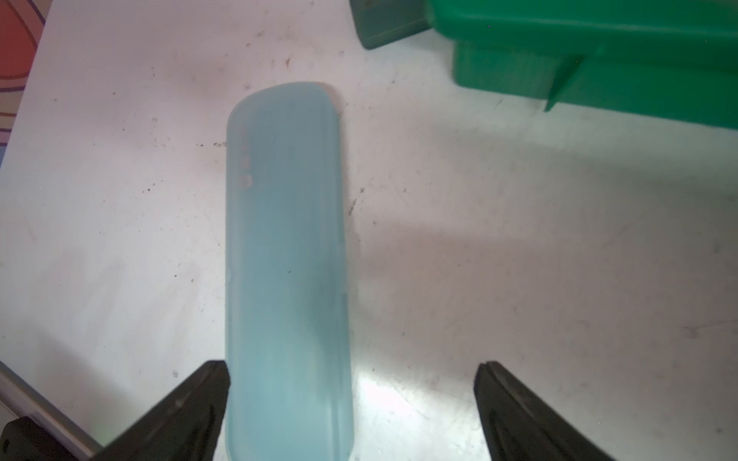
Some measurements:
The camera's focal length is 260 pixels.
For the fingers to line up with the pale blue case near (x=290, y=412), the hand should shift 1.6 inches left.
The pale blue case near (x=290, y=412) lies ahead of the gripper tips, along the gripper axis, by 1.2 inches.
